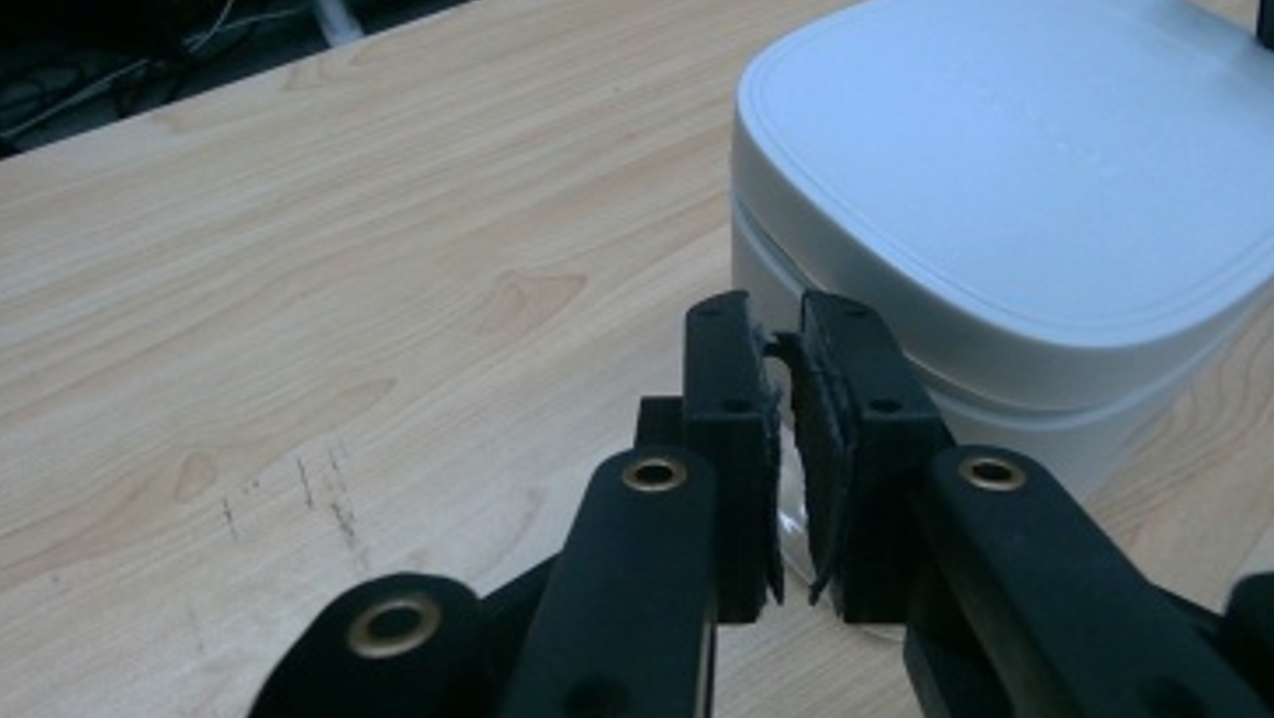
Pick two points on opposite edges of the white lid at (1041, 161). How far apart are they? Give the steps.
Actual span ≈ 7.5 cm
Opposite edges: (838, 15), (1245, 308)
Span in the image = √((1245 − 838)² + (308 − 15)²) = 501 px
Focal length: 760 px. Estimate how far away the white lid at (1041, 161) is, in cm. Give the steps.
Depth = focal length × actual span ÷ span in the image = 760 × 7.5 ÷ 501 = 11.4 cm
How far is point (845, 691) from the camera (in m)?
0.175
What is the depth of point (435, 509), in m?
0.203
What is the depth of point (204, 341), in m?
0.238
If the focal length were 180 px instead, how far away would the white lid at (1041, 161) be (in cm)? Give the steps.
Depth = focal length × actual span ÷ span in the image = 180 × 7.5 ÷ 501 = 2.7 cm
